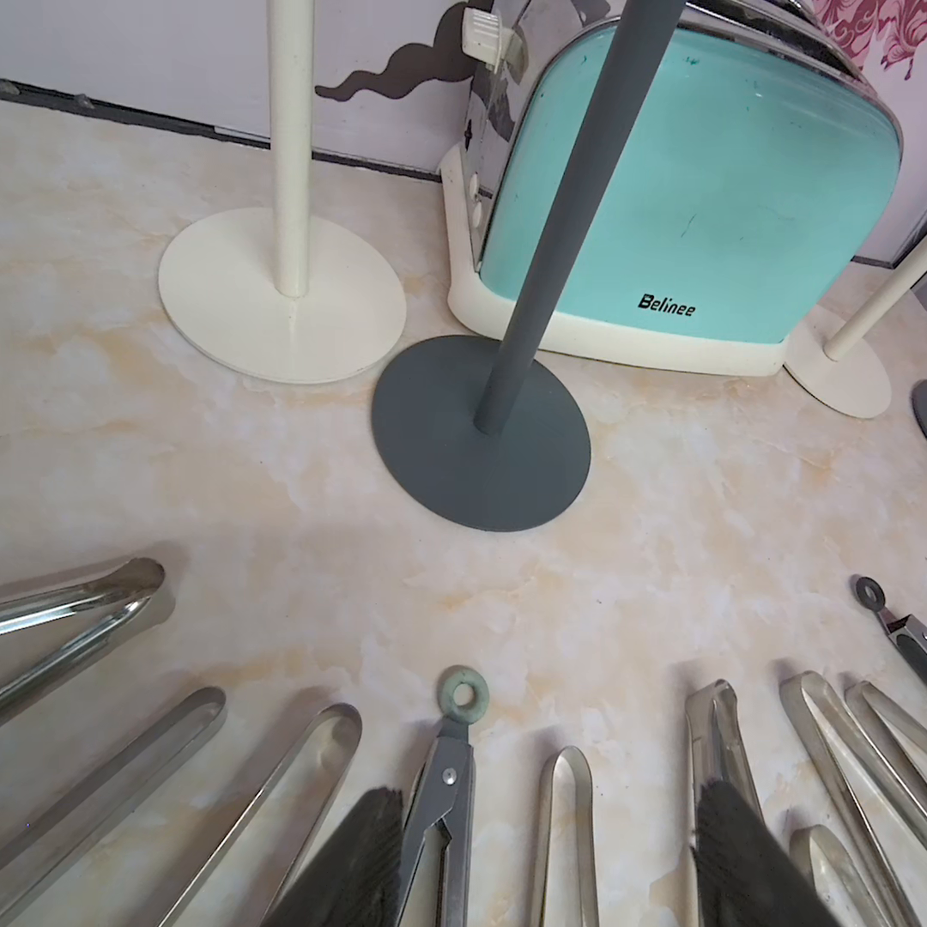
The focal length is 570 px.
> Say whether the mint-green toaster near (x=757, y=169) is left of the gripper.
No
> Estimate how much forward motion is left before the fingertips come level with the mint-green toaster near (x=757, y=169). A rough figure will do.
30 centimetres
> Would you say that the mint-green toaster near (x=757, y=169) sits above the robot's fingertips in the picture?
Yes
